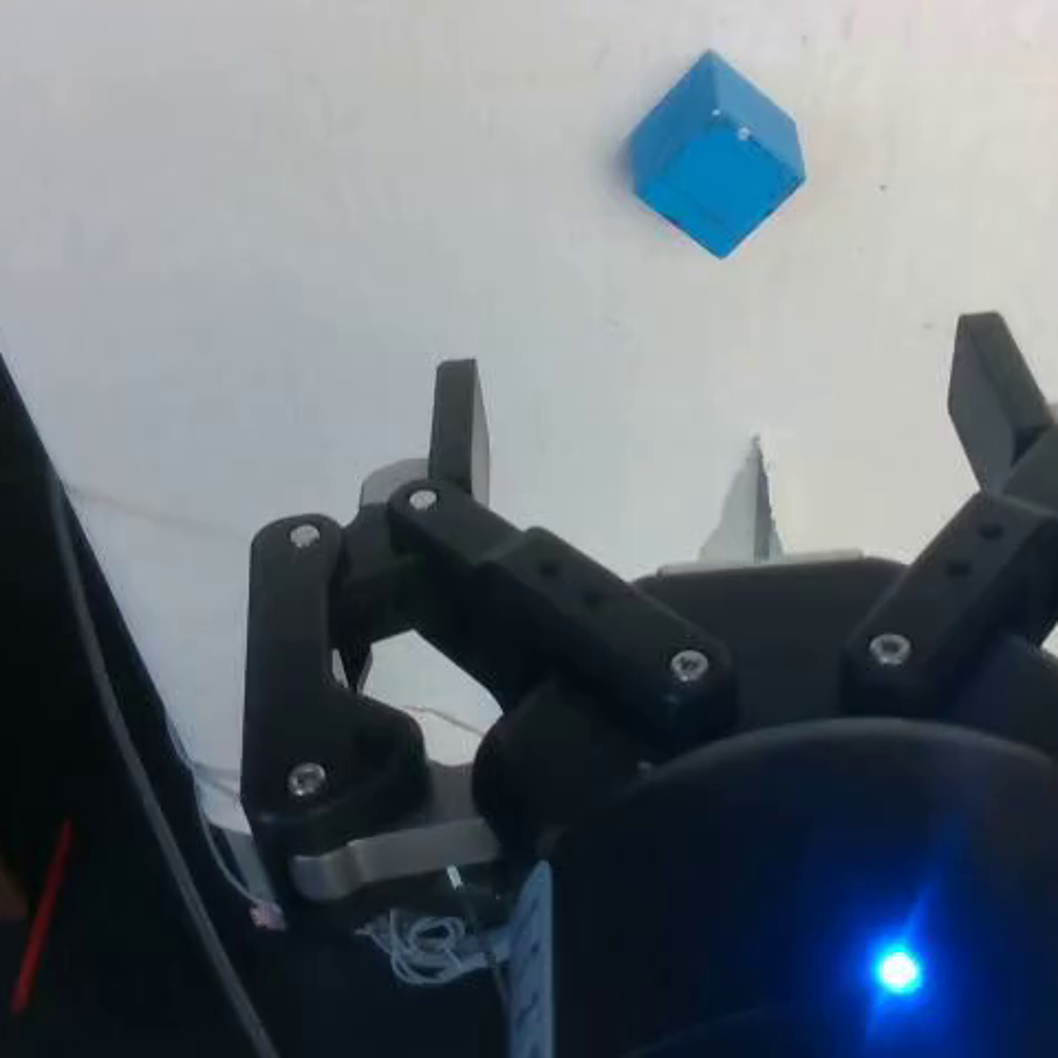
Width-wise, the blue cube at (717, 159) comes in at 0.07 m.
The blue cube at (717, 159) is at a depth of 0.52 m.
